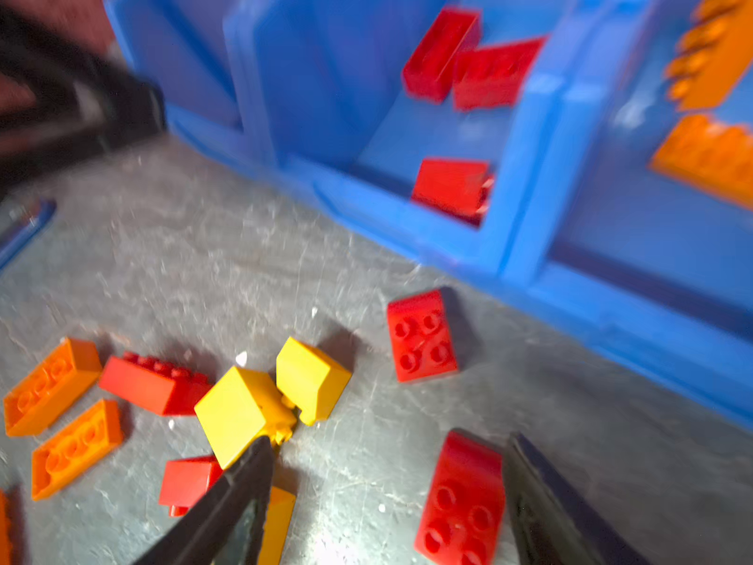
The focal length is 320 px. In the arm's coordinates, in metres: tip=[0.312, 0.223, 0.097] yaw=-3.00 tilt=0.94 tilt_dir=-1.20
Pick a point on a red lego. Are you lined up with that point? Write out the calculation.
Red lego: pixel (462, 499)
Where the gripper would land if it went straight down: (429, 444)
Offset right in the image: about 0.016 m
Offset up in the image: about -0.021 m
Image right, in the arm's axes = (cos(yaw), sin(yaw)) = (cos(-3.00), sin(-3.00)) = (-0.990, -0.141)
Image up, in the arm's axes = (-sin(yaw), cos(yaw)) = (0.141, -0.990)
Move = offset right * image right + offset up * image up = 0.016 * (-0.990, -0.141) + (-0.021) * (0.141, -0.990) = (-0.019, 0.019) m
Goal = tip + move = (0.312, 0.223) + (-0.019, 0.019) = (0.293, 0.242) m
Distance to move = sqrt((-0.019)^2 + 0.019^2) = 0.027 m
Lined up (within 0.02 m)? 0.027 >= 0.02, so no
